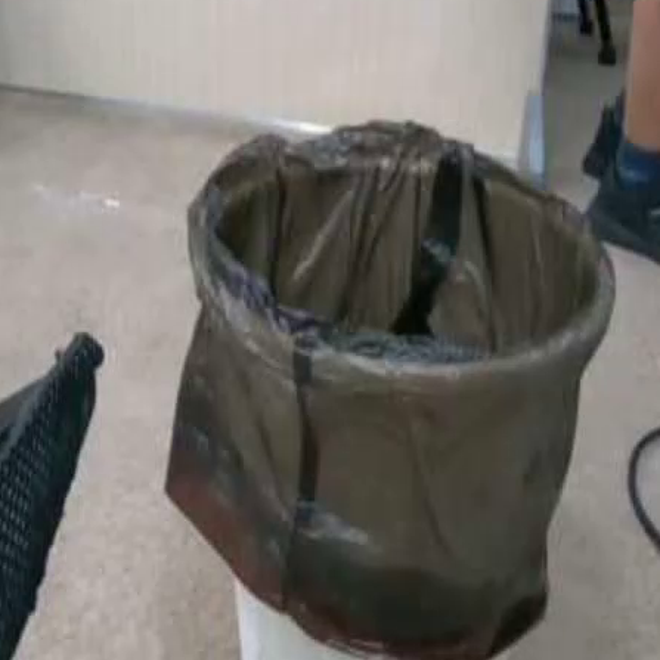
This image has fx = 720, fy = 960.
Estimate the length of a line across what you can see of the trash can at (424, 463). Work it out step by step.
Physical size ≈ 22.5 cm
Edges: (177, 408), (559, 493)
Size in pixels = √((559 - 177)² + (493 - 408)²) = 391 px
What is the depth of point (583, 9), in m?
2.52
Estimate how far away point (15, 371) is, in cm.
78.0
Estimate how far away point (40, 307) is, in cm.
87.4
